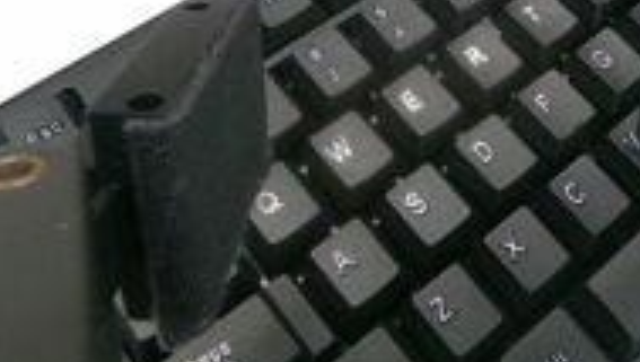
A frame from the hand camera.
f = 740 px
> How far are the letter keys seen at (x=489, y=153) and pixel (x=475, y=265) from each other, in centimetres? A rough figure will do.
2
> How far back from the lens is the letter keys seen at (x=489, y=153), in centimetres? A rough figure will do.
15
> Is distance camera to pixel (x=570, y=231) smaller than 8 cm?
No
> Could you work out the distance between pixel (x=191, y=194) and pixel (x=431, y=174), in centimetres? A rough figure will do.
8
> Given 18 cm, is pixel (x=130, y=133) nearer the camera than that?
Yes
